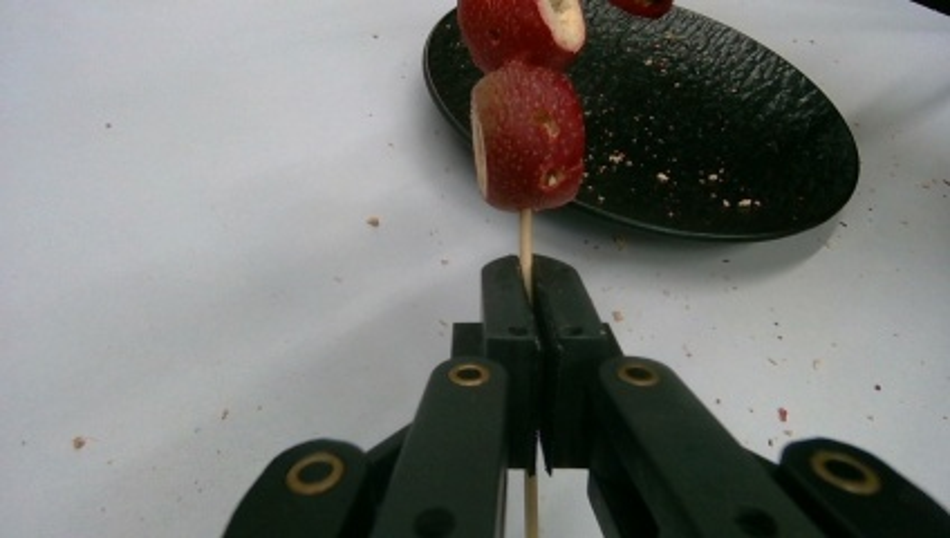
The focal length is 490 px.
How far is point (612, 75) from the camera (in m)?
0.26
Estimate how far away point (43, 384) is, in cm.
13.2
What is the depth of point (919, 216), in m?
0.23
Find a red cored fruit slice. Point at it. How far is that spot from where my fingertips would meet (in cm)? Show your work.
Where the fingertips would meet: pixel (519, 297), depth ≈ 11.2 cm
Red cored fruit slice: pixel (525, 104), depth ≈ 8.2 cm
Ahead = object depth - fingertip depth = 8.2 - 11.2 = -3.0 cm
Right of the fingertips ≈ -0.2 cm
Down from the fingertips ≈ -3.4 cm
Straight-line distance = √(ahead² + right² + down²) = √((-3.0)² + (-0.2)² + (-3.4)²) = 4.5 cm
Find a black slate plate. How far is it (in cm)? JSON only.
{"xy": [724, 151], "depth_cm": 22.9}
